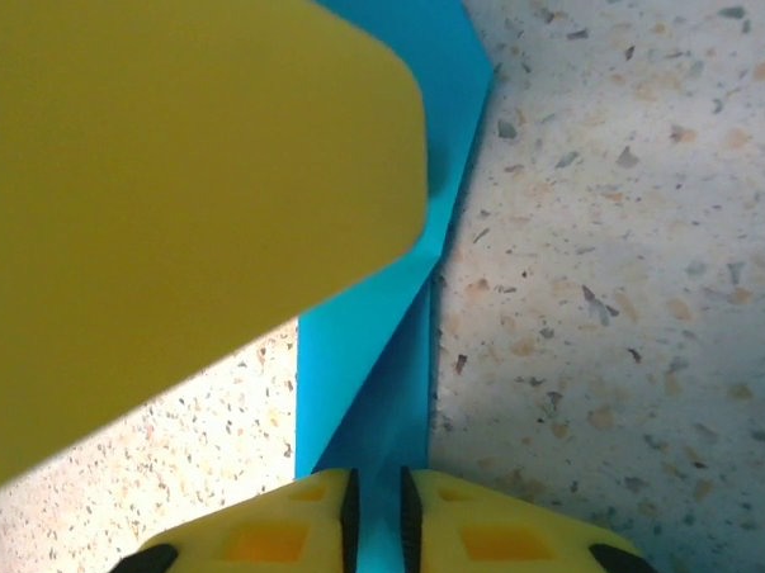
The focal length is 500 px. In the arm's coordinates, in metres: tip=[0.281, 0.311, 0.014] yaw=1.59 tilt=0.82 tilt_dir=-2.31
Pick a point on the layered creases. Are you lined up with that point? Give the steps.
Layered creases: pixel (390, 317)
Going straight down, the gripper lands at: (402, 485)
Gap right in the picture ≈ -0.001 m
Gap up in the picture ≈ 0.033 m
Picture right, in the arm's axes = (cos(yaw), sin(yaw)) = (cos(1.59), sin(1.59)) = (-0.019, 1.000)
Picture up, in the arm's axes = (-sin(yaw), cos(yaw)) = (-1.000, -0.019)
Move = gap right · picture right + gap up · picture up = -0.001 · (-0.019, 1.000) + 0.033 · (-1.000, -0.019) = (-0.033, -0.002) m
Target = tip + move = (0.281, 0.311) + (-0.033, -0.002) = (0.248, 0.309) m
Distance to move = √((-0.033)² + (-0.002)²) = 0.033 m
Lined up (within 0.02 m)? 0.033 ≥ 0.02, so no
